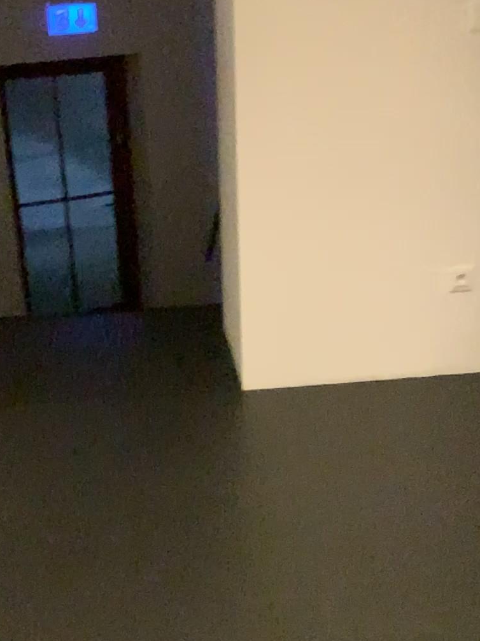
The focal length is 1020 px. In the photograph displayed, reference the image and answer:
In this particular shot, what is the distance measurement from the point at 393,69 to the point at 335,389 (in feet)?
3.36

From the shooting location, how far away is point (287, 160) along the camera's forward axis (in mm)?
3132

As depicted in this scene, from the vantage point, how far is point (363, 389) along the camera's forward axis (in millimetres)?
3367

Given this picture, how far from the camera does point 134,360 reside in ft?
12.0

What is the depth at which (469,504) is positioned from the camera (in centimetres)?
268

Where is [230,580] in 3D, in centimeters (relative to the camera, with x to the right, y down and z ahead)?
(-2, 62, 238)

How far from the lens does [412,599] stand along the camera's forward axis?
7.52 ft

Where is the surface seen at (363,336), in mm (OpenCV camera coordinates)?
(410, 55, 3371)

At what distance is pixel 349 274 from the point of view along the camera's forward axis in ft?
10.8

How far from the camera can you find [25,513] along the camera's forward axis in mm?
2668

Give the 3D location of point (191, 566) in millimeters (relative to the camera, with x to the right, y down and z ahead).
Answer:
(-116, 596, 2434)

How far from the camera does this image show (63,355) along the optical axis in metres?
3.73

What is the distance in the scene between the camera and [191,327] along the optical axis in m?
4.01
